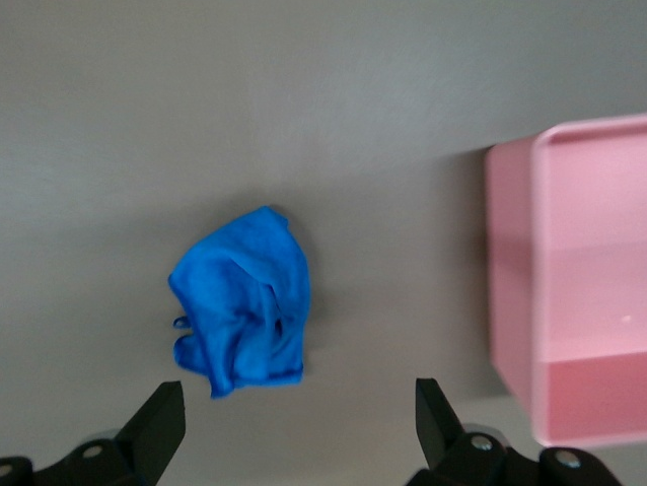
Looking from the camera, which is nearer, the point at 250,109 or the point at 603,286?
the point at 250,109

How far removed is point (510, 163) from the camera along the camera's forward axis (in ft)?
0.963

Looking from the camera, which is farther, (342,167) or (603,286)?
(603,286)

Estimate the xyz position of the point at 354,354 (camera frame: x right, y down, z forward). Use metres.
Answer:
(0.030, 0.108, 0.380)

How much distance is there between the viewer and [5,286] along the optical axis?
0.361 metres

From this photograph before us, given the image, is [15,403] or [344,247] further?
[15,403]

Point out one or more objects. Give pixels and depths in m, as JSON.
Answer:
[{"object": "wad", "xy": [242, 307], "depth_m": 0.333}, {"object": "pink bin", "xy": [577, 303], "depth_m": 0.370}]

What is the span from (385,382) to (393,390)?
1.2 centimetres

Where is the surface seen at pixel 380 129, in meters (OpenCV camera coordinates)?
(0.049, -0.097, 0.336)

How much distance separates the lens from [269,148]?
33.9 cm

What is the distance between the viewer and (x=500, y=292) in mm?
341

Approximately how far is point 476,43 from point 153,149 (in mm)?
286

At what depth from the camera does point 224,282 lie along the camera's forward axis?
328mm

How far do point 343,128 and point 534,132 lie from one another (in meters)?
0.167

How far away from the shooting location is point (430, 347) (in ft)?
1.243

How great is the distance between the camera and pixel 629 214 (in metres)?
0.351

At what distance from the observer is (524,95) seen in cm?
33.1

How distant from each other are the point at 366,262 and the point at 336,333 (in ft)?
0.248
